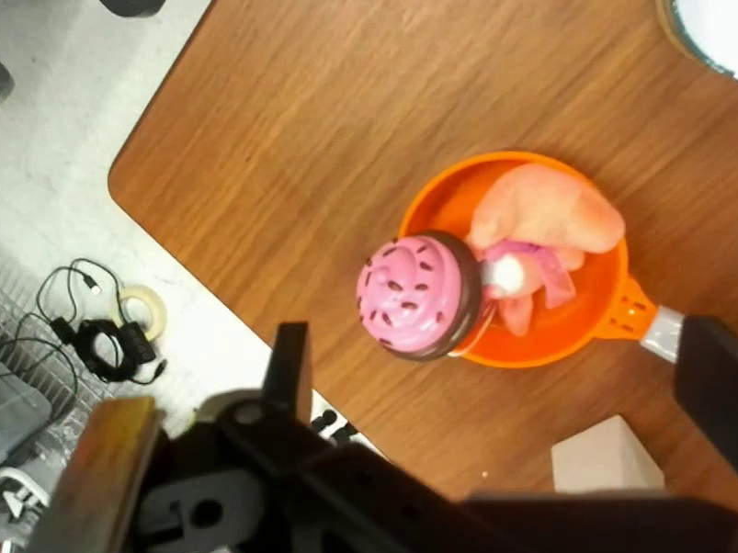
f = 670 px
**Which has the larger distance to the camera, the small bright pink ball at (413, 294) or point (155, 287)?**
point (155, 287)

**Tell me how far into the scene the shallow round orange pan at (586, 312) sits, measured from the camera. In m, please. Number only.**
0.264

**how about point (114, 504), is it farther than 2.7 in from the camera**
Yep.

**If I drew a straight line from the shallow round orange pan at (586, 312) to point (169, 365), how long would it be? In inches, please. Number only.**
47.4

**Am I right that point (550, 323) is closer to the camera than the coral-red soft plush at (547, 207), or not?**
Nope.

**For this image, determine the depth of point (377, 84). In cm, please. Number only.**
28.6

